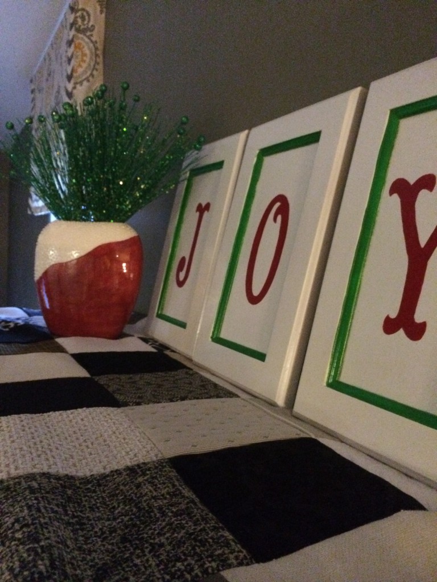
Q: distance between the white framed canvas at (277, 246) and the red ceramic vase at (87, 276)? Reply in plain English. Estimated: 32.5 cm.
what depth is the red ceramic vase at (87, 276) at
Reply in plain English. It's 103.4 cm away.
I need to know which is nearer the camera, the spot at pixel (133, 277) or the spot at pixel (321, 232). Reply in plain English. Closer: the spot at pixel (321, 232)
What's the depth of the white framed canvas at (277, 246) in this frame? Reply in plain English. That's 87.2 cm.
